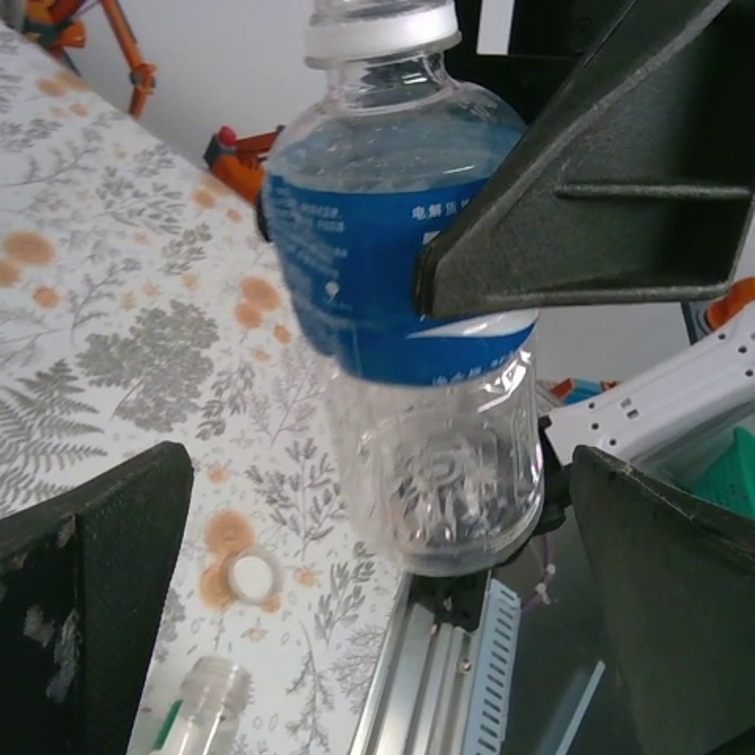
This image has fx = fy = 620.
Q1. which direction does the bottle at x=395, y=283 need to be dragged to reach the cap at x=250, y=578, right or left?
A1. left

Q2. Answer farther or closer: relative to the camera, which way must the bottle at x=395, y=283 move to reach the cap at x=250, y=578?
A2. farther

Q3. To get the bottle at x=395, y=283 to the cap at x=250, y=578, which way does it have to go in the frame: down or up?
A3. down

